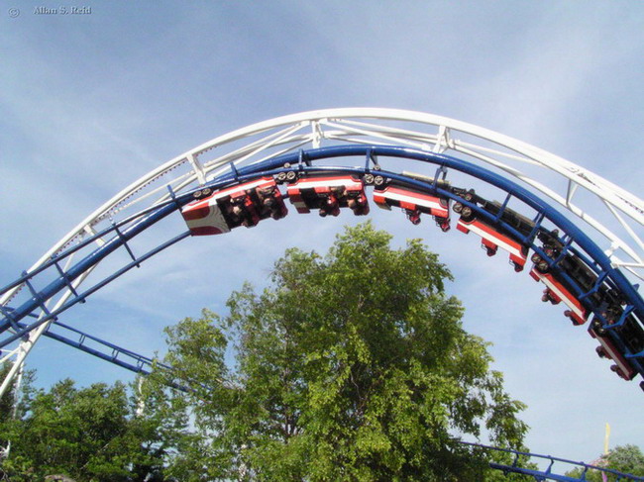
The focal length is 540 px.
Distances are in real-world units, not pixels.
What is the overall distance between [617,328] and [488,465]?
1050 cm

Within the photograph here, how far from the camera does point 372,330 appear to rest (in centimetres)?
1872

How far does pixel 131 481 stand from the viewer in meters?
27.3

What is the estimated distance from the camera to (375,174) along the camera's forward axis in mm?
11469

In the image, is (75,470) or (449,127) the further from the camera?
(75,470)

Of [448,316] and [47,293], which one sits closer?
[47,293]

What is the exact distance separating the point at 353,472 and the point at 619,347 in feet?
27.6

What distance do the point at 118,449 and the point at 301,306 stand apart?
14325 millimetres

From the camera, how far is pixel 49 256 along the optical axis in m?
13.8

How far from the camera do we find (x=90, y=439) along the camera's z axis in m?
27.3

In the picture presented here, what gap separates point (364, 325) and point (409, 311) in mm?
1652

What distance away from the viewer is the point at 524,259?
10992 mm

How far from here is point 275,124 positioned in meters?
12.4

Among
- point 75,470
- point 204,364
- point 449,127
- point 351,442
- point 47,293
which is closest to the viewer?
point 449,127

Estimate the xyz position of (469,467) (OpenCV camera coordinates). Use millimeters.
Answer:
(4934, 7609, 18234)

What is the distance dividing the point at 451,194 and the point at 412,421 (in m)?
8.27

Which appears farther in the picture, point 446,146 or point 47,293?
point 47,293

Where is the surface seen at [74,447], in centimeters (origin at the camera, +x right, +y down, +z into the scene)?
(-1179, 988, 2594)

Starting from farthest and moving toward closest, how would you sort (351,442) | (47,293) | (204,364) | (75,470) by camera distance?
(75,470), (204,364), (351,442), (47,293)

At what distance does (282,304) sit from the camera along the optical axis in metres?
20.5

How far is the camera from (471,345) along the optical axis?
19969 millimetres

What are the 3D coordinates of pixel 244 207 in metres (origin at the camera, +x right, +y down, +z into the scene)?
(-1.78, -0.77, 12.42)

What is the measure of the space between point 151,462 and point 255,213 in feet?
65.5
